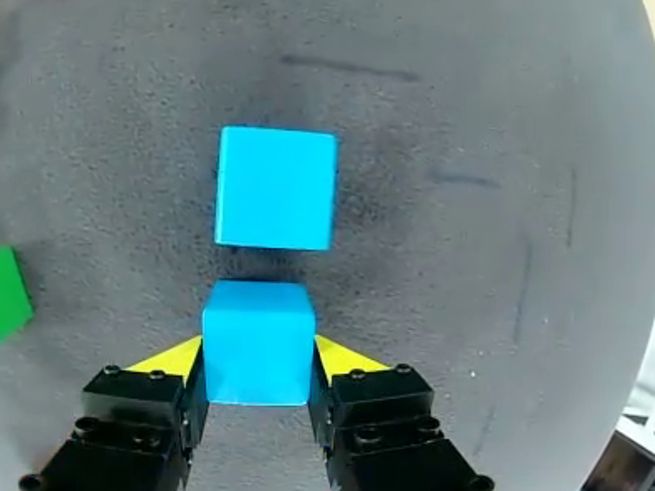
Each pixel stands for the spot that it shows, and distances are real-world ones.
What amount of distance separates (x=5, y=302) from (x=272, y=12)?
14.3cm

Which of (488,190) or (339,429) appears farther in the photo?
(488,190)

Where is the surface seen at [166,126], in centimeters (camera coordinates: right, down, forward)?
(-5.2, -3.9, 10.4)

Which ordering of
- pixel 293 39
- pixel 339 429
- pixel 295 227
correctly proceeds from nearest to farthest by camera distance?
pixel 339 429 → pixel 295 227 → pixel 293 39

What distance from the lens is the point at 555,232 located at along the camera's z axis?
5.80 inches

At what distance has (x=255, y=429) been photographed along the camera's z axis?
0.127 metres

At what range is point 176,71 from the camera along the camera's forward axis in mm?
101

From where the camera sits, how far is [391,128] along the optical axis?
12.1cm

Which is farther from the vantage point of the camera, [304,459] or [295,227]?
[304,459]

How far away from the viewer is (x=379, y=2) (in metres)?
0.114

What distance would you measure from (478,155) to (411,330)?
0.243ft

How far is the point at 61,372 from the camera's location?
0.347 feet

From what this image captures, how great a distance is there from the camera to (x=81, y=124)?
0.314 ft

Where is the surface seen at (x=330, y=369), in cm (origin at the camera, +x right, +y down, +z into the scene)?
(0.1, 3.0, 8.2)

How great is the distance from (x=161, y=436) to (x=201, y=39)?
0.393 ft

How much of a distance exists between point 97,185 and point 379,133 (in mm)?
100

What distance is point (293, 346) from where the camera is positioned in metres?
0.089
